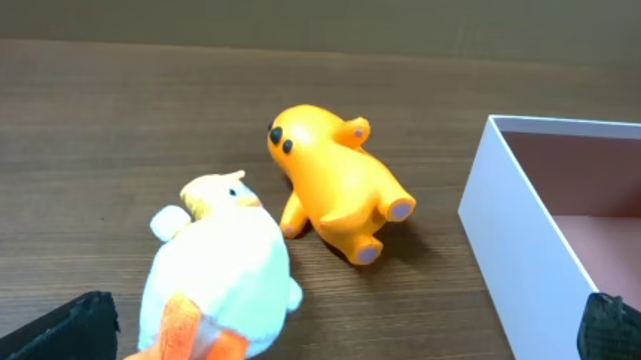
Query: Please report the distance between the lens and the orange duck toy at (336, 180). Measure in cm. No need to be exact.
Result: 32 centimetres.
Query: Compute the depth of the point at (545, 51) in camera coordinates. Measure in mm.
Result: 643 millimetres.
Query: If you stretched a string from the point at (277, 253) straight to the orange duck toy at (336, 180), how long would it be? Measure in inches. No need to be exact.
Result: 3 inches.
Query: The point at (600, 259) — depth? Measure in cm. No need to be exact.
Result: 35 centimetres.
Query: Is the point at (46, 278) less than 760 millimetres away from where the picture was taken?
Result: Yep.
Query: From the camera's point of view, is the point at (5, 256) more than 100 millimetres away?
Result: Yep.
